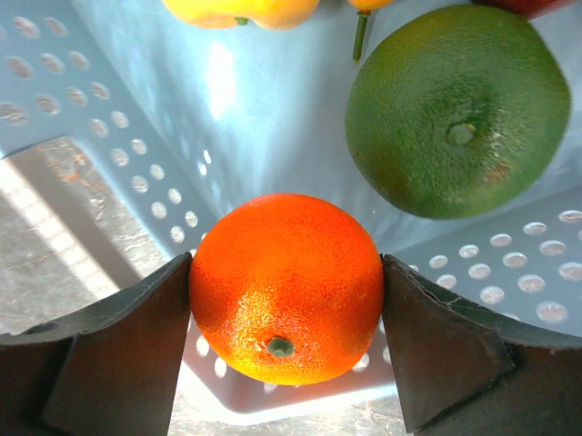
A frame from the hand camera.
The distance between the lens and the surface at [242, 154] is 188 millimetres.
From the viewpoint of this photo, the surface at [444, 222] is 189 millimetres away.
Along the optical axis, the surface at [25, 242] lies beyond the surface at [191, 302] by 122 millimetres.
From the look of it, the surface at [175, 97] is 179 millimetres from the camera.
The surface at [237, 148] has a depth from the camera of 187 millimetres.
